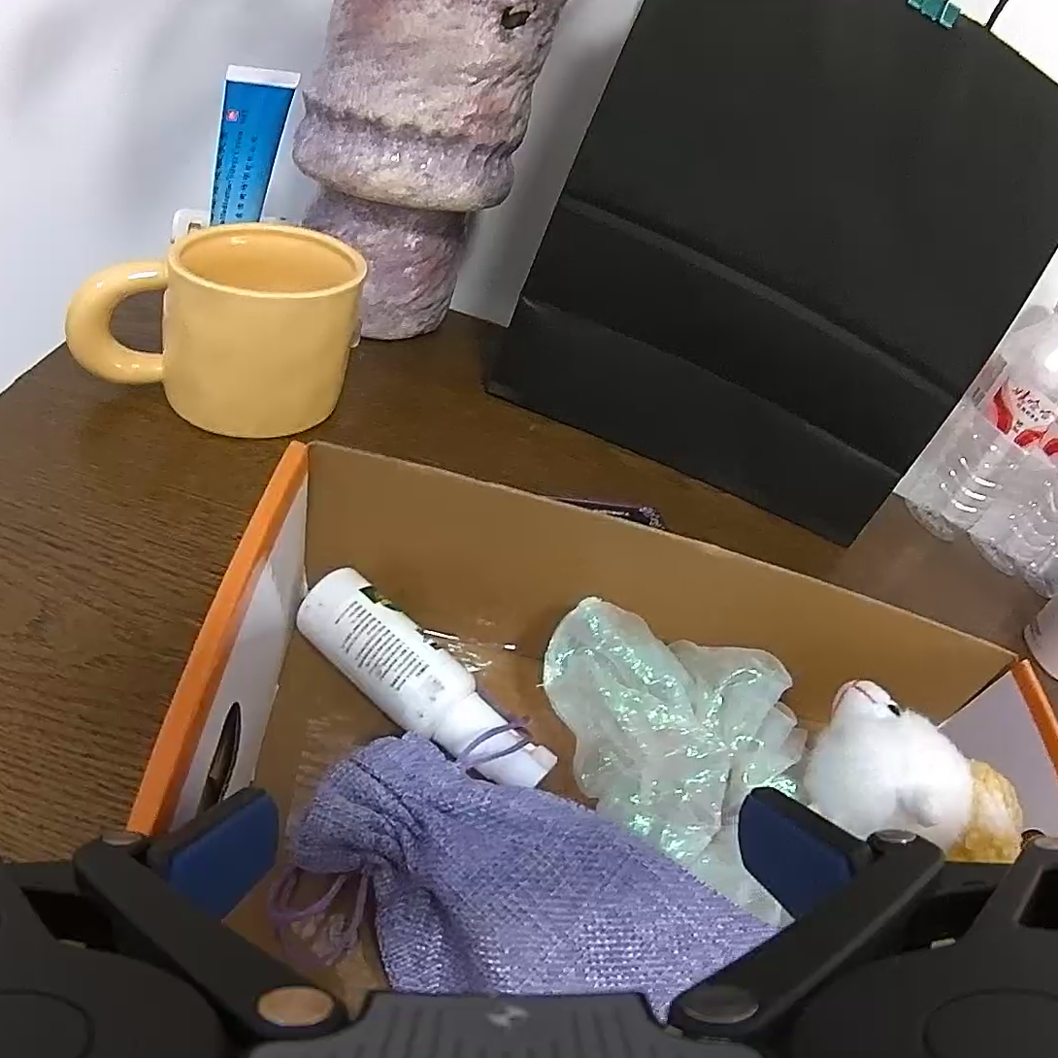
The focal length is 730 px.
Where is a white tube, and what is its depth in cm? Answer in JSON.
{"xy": [400, 664], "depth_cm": 22.8}
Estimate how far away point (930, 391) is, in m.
0.353
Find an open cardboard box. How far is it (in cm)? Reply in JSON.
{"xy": [613, 556], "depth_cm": 24.8}
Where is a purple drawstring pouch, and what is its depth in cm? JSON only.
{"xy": [516, 896], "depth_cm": 17.1}
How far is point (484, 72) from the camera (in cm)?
29.5
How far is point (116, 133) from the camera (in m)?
0.417
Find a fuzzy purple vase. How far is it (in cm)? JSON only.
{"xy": [418, 128], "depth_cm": 31.0}
